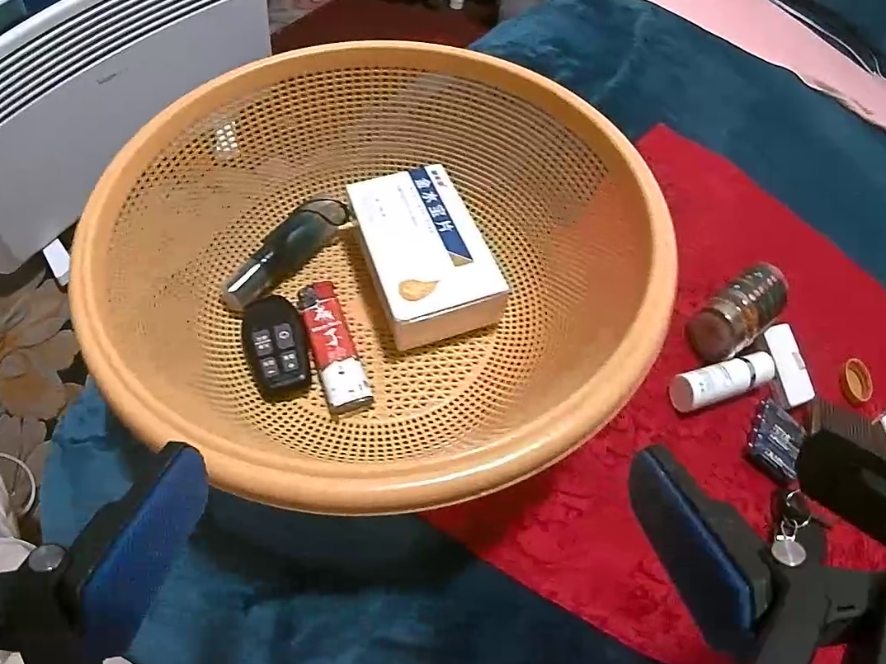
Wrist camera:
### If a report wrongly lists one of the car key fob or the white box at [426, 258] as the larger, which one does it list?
the car key fob

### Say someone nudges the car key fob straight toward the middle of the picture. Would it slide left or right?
right

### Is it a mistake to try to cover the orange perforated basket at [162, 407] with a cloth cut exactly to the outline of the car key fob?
yes

